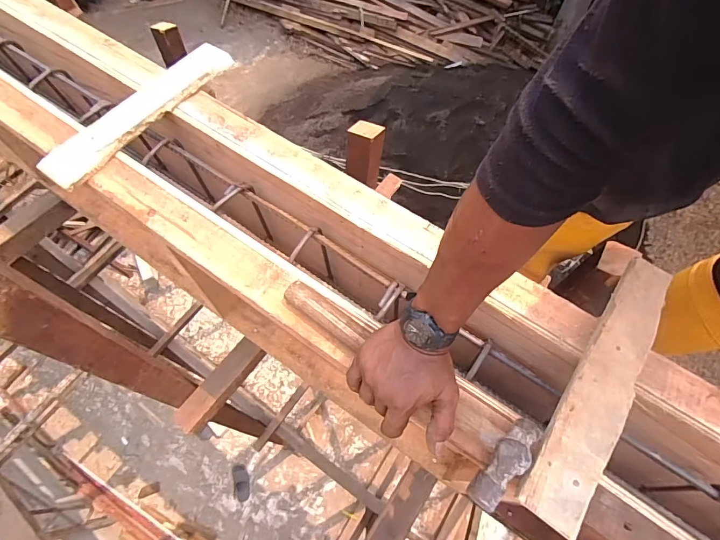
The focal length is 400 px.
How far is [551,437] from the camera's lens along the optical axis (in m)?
0.425

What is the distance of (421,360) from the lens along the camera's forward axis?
0.418 m

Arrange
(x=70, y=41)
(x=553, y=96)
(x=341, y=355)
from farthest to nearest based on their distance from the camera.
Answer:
(x=70, y=41), (x=341, y=355), (x=553, y=96)

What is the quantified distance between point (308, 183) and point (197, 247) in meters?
0.180

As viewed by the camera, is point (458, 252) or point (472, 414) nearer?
point (458, 252)

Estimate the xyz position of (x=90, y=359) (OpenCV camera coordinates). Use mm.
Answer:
(-345, 114, 509)

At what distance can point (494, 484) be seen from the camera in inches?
15.63

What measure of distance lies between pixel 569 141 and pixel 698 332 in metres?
0.584

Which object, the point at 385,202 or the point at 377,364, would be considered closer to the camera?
the point at 377,364

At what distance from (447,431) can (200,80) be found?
2.119 ft

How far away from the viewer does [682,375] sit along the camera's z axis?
474 millimetres

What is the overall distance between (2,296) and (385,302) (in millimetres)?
411

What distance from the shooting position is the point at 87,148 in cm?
58.5

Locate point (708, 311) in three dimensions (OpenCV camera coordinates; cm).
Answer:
(53.3, 6.4, 60.8)

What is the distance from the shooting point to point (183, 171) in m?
0.831

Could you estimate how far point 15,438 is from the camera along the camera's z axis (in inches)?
67.35

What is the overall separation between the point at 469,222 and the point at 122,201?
1.649 feet

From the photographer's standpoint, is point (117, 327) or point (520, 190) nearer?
point (520, 190)

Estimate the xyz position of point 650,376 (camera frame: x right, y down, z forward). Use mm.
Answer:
(345, 126, 473)

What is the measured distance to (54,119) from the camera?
625 mm

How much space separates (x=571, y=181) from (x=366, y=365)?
271mm

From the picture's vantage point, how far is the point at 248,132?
2.074 ft

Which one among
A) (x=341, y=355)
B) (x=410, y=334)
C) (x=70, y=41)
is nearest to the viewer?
(x=410, y=334)
